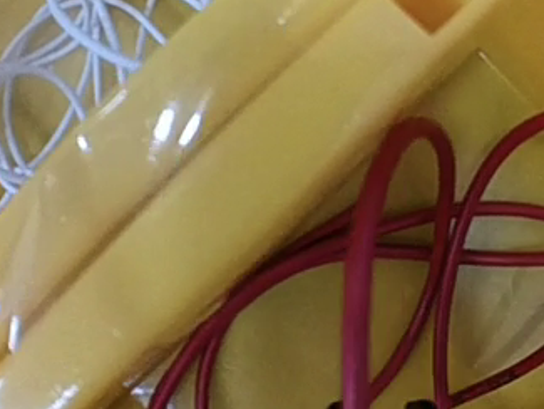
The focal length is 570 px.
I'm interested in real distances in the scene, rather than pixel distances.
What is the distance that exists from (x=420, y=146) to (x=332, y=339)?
4.9cm

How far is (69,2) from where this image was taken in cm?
13.1

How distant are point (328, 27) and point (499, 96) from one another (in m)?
0.084

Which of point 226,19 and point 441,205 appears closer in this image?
point 226,19

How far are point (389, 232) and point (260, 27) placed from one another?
0.082 meters

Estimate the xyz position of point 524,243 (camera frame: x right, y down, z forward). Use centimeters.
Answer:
(5.8, 1.0, 12.2)

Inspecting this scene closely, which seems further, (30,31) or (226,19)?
(30,31)

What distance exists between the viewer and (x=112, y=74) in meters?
0.131

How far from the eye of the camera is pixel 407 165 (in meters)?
0.126

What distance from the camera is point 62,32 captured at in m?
0.133

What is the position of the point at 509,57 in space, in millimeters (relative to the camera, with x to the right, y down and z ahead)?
(50, -30, 109)

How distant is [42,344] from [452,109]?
0.100 meters

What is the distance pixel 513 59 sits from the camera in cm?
10.9

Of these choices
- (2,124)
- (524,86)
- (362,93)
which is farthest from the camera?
(2,124)

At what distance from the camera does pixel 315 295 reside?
0.130m

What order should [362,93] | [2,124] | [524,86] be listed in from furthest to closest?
[2,124]
[524,86]
[362,93]

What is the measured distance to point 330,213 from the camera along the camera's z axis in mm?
126

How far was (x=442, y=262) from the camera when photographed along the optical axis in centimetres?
12.0

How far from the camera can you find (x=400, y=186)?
0.417ft

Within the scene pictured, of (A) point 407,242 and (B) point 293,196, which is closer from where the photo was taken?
(B) point 293,196

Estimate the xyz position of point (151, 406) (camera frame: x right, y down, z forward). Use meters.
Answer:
(-0.030, 0.048, 0.130)
